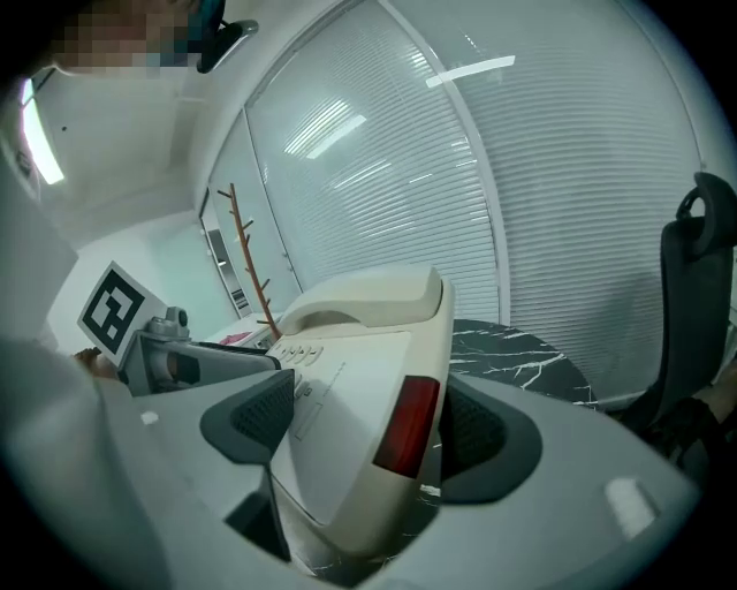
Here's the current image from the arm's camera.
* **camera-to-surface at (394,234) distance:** 685 mm
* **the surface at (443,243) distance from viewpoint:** 602 mm
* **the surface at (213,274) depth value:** 2345 mm
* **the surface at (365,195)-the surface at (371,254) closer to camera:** the surface at (365,195)
